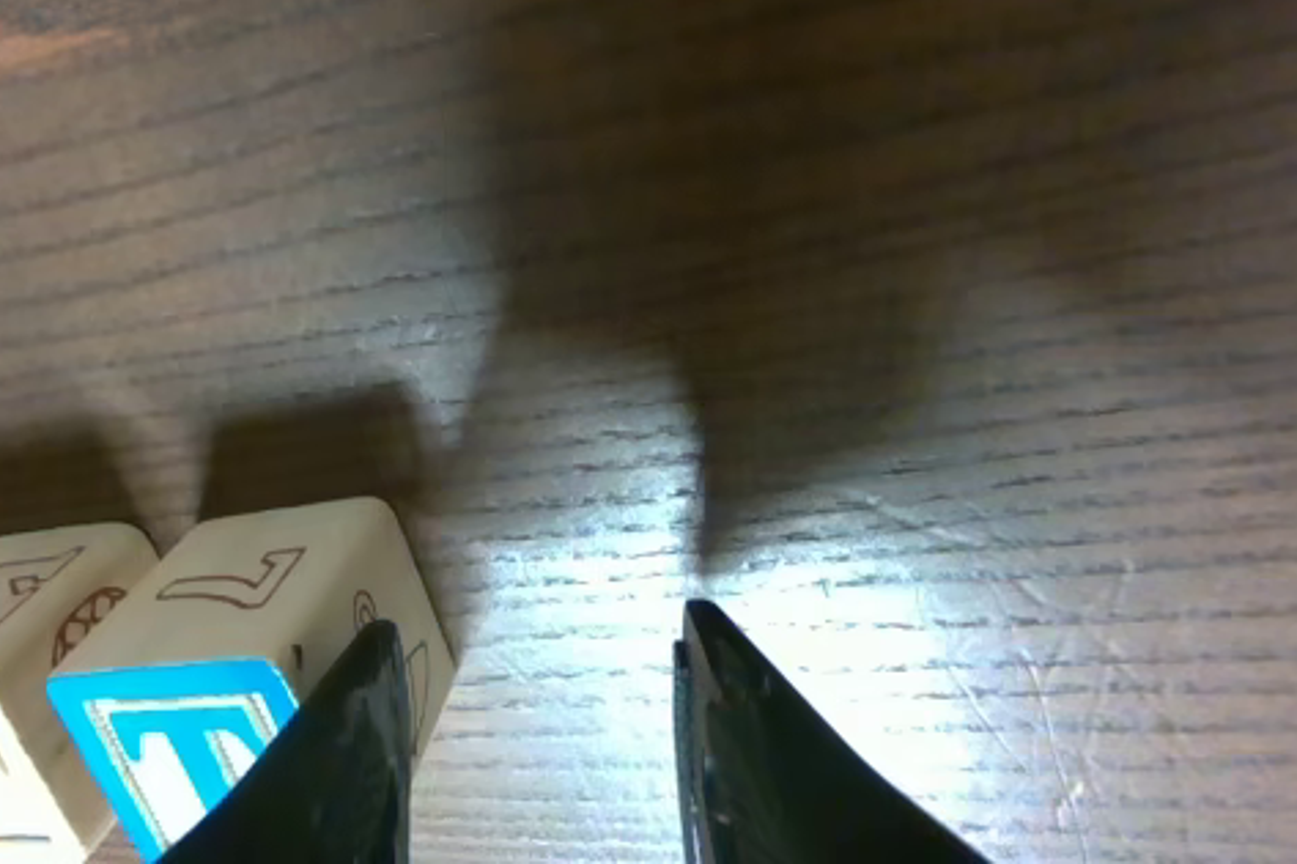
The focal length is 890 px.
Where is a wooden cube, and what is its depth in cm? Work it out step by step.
Pixel: (179, 687)
Edge pixels: (73, 732), (424, 591)
Size in the image = sqrt((424 - 73)^2 + (732 - 591)^2) = 378 px
Actual size: about 4.1 cm
Depth = focal length * actual size / size in the image = 890 * 4.1 / 378 = 9.7 cm
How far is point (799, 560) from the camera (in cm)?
10.0
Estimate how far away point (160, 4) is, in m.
0.093
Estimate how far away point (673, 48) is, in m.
0.083
